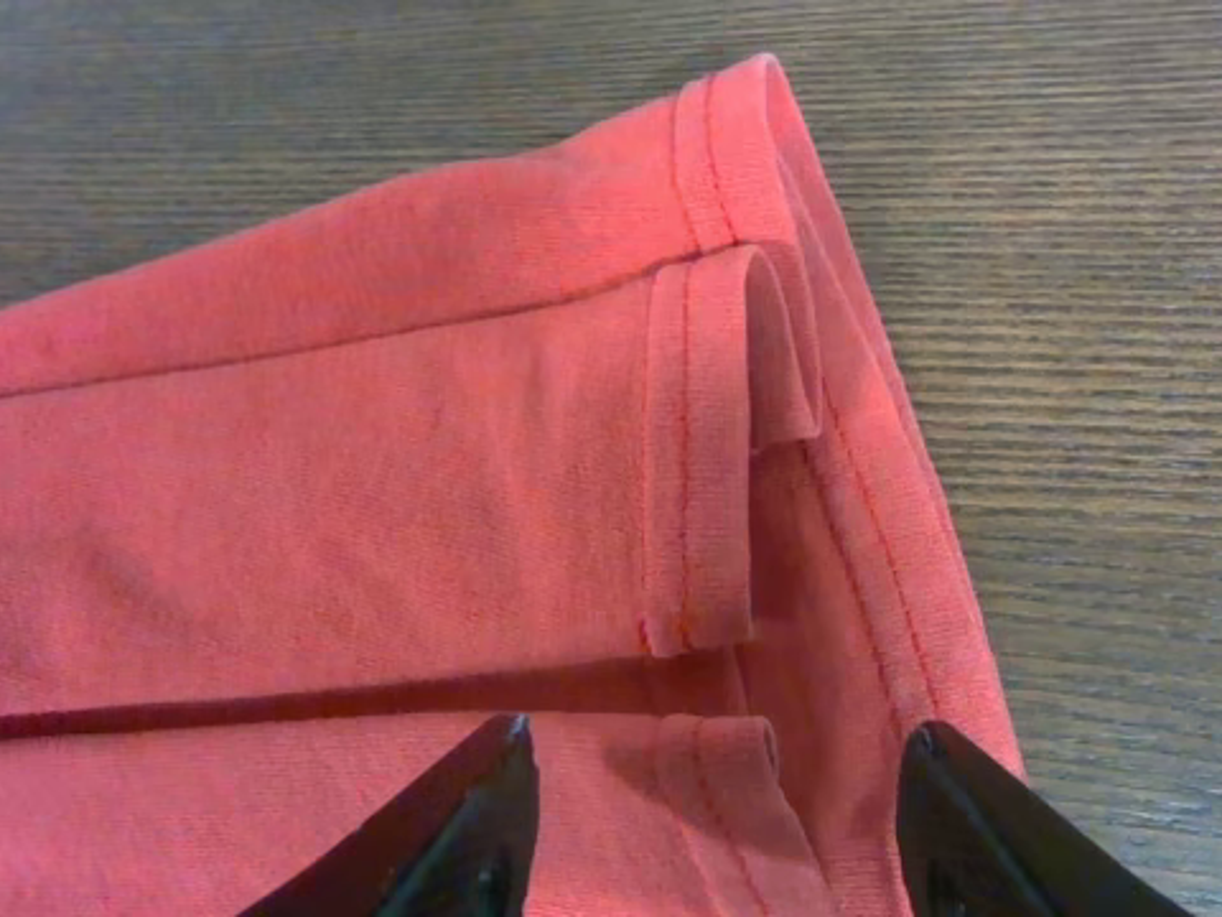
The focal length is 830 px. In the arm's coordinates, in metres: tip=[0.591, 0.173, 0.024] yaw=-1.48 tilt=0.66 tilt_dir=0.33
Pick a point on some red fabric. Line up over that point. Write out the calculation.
Red fabric: pixel (459, 454)
Where the gripper would land: (730, 745)
Offset right in the picture ≈ -0.043 m
Offset up in the picture ≈ 0.041 m
Picture right, in the arm's axes = (cos(yaw), sin(yaw)) = (cos(-1.48), sin(-1.48)) = (0.091, -0.996)
Picture up, in the arm's axes = (-sin(yaw), cos(yaw)) = (0.996, 0.091)
Move = offset right · picture right + offset up · picture up = -0.043 · (0.091, -0.996) + 0.041 · (0.996, 0.091) = (0.037, 0.047) m
Goal = tip + move = (0.591, 0.173) + (0.037, 0.047) = (0.628, 0.220) m
Distance to move = √(0.037² + 0.047²) = 0.060 m
Lined up already (within 0.02 m)? 0.060 ≥ 0.02, so no
